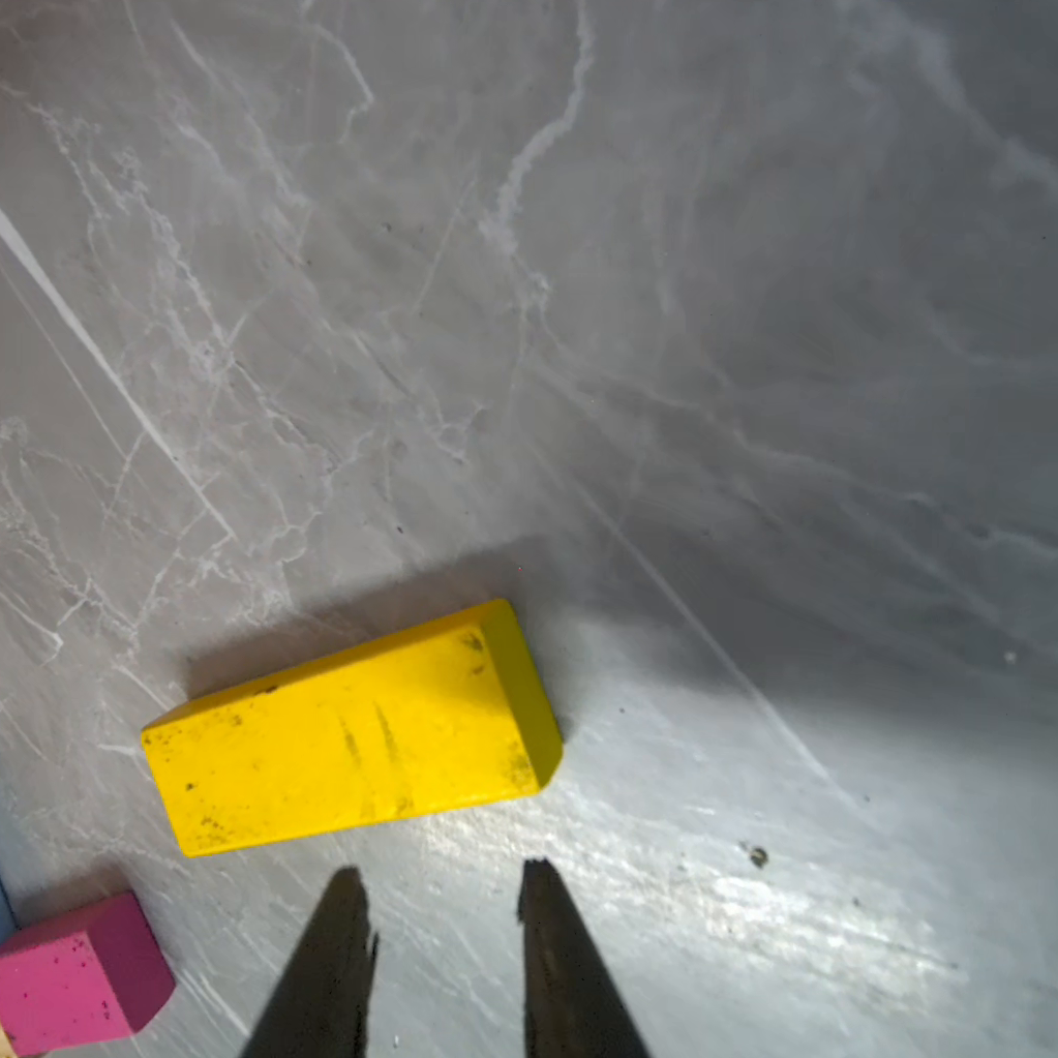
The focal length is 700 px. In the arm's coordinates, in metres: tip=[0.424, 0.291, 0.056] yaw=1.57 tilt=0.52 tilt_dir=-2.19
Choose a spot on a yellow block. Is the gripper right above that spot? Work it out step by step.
Yellow block: at (402, 727)
Where the gripper would land: (514, 808)
Gap right in the image ≈ -0.021 m
Gap up in the image ≈ 0.009 m
Image right, in the arm's axes = (cos(yaw), sin(yaw)) = (cos(1.57), sin(1.57)) = (0.001, 1.000)
Image up, in the arm's axes = (-sin(yaw), cos(yaw)) = (-1.000, 0.001)
Move = gap right × image right + gap up × image up = -0.021 × (0.001, 1.000) + 0.009 × (-1.000, 0.001) = (-0.009, -0.021) m
Goal = tip + move = (0.424, 0.291) + (-0.009, -0.021) = (0.415, 0.270) m
Distance to move = √((-0.009)² + (-0.021)²) = 0.023 m
Lined up (within 0.02 m)? 0.023 ≥ 0.02, so no
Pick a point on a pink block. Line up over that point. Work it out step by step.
Pink block: at (79, 977)
Where the gripper would land: (514, 808)
Gap right in the image ≈ -0.119 m
Gap up in the image ≈ -0.078 m
Image right, in the arm's axes = (cos(yaw), sin(yaw)) = (cos(1.57), sin(1.57)) = (0.001, 1.000)
Image up, in the arm's axes = (-sin(yaw), cos(yaw)) = (-1.000, 0.001)
Move = gap right × image right + gap up × image up = -0.119 × (0.001, 1.000) + (-0.078) × (-1.000, 0.001) = (0.078, -0.119) m
Goal = tip + move = (0.424, 0.291) + (0.078, -0.119) = (0.502, 0.172) m
Distance to move = √(0.078² + (-0.119)²) = 0.142 m
Lined up already (within 0.02 m)? 0.142 ≥ 0.02, so no
